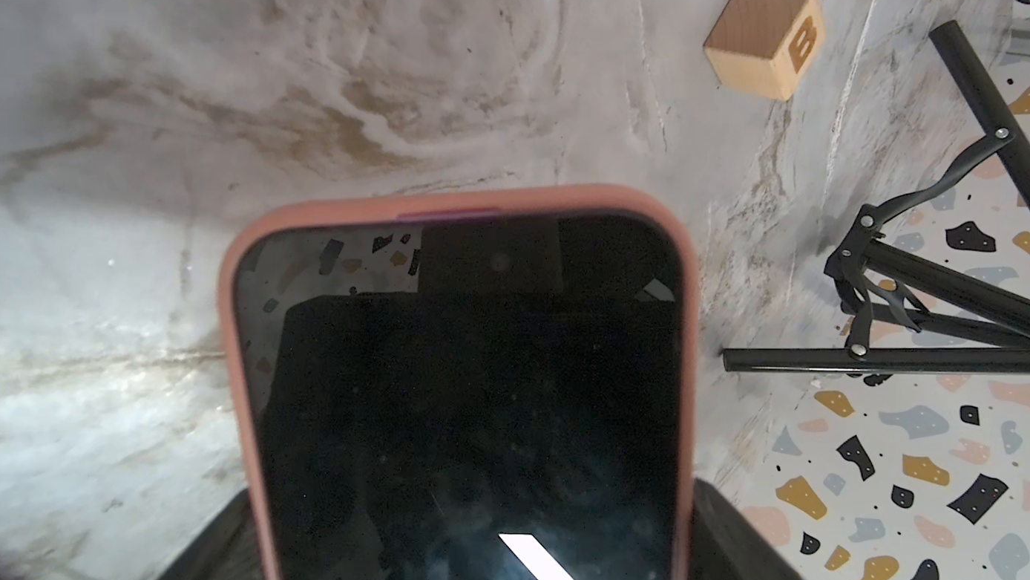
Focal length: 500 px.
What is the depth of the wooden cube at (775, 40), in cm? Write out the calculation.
Real size ≈ 4.0 cm
Edge pixels: (723, 10), (812, 61)
Apparent size = √((812 − 723)² + (61 − 10)²) = 103 px
Distance from the camera = focal length × real size / apparent size = 500 × 4.0 / 103 = 19.4 cm
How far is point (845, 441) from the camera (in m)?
0.616
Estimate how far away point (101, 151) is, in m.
0.101
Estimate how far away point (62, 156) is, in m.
0.097
